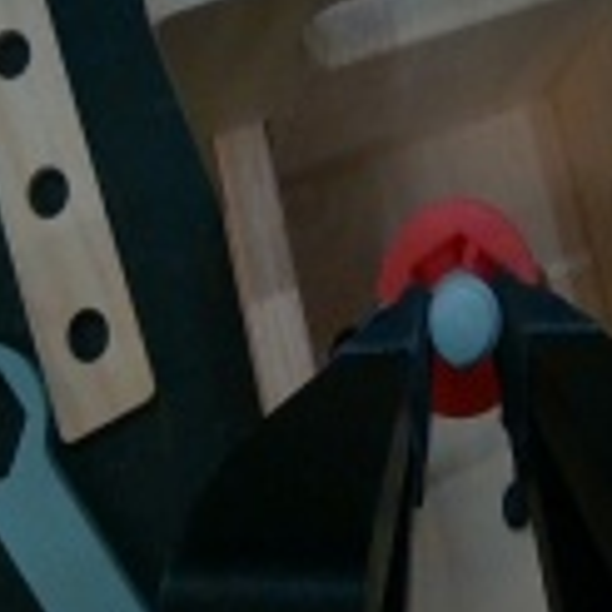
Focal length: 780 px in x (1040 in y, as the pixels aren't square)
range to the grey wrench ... 0.251 meters.
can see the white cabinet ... No.
